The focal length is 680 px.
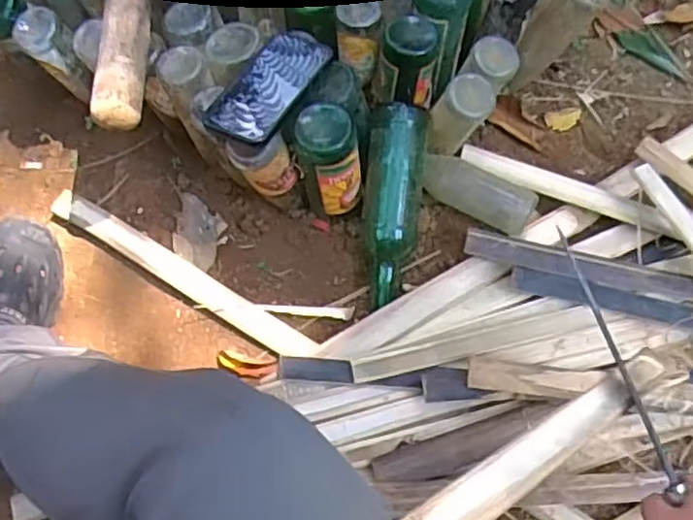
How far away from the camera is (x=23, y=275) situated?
0.788 m

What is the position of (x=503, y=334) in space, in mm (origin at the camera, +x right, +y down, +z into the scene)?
(187, 89, 806)

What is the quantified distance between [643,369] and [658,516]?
14.8 cm

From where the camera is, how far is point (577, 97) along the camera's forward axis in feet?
3.334

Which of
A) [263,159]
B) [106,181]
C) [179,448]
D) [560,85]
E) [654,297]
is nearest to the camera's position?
[179,448]

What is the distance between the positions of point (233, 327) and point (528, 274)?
0.372 meters

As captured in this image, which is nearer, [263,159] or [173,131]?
[263,159]

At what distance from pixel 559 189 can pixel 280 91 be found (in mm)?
393

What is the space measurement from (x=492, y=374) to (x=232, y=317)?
0.321m

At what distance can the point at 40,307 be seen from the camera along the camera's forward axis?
801 mm

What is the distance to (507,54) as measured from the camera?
0.801m

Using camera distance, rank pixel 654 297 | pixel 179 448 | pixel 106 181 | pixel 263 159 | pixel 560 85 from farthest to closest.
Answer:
pixel 560 85 → pixel 106 181 → pixel 654 297 → pixel 263 159 → pixel 179 448

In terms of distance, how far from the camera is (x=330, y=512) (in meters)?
0.424

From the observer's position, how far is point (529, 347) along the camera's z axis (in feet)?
2.655

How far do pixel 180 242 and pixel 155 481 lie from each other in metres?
0.481

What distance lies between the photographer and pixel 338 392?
75.4cm

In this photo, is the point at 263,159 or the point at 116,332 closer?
the point at 263,159

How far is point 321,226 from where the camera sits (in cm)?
87.7

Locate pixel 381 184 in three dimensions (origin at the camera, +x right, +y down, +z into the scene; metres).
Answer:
(0.044, -0.092, 0.830)

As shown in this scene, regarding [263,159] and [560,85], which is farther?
[560,85]

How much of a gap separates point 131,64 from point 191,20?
14.4 cm

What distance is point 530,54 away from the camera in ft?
3.052

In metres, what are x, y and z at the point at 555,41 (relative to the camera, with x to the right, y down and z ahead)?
(0.289, -0.303, 0.935)
